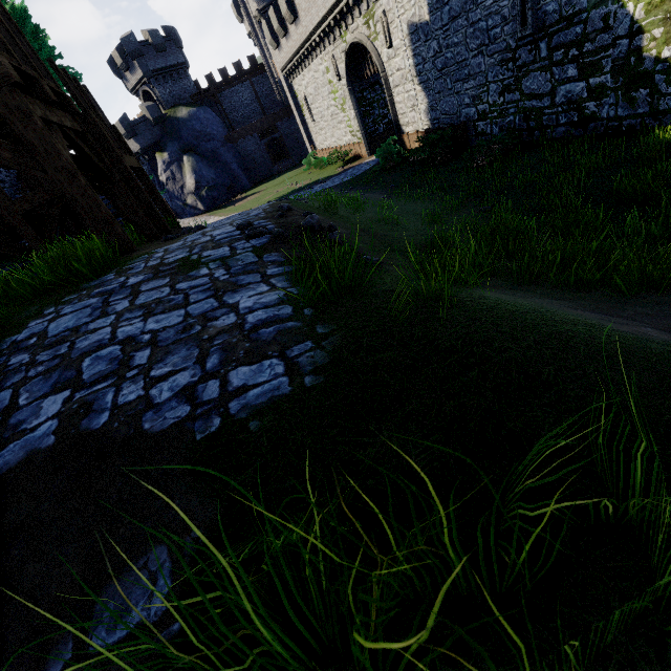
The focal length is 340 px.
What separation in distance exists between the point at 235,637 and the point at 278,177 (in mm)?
40476

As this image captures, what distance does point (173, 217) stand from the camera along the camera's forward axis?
12688 millimetres

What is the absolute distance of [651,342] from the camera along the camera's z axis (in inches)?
87.4

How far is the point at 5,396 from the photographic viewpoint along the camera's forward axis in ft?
8.34

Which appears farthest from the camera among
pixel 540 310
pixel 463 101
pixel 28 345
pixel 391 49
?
pixel 391 49

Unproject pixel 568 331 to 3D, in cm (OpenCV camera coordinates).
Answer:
(150, -2, 216)

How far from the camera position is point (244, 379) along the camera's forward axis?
6.63 ft

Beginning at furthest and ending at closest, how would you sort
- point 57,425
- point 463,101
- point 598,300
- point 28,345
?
point 463,101, point 598,300, point 28,345, point 57,425

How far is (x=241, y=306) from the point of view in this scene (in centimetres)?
284

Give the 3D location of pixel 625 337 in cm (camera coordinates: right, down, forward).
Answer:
(193, 1, 223)

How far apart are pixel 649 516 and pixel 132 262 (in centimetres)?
552

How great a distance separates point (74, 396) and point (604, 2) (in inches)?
593

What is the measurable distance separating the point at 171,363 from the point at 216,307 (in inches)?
29.8

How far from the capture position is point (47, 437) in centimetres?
207

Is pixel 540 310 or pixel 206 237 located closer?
pixel 540 310

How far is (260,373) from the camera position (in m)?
2.03

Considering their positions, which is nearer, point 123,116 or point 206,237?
point 206,237

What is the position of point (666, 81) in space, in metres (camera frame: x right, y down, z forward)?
(8.87, -6.81, 8.99)

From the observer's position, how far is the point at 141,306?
3258 millimetres

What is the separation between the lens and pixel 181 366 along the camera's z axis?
7.43ft

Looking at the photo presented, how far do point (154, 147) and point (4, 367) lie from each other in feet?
152

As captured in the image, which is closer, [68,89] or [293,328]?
[293,328]

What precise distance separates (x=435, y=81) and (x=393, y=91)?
12.7ft
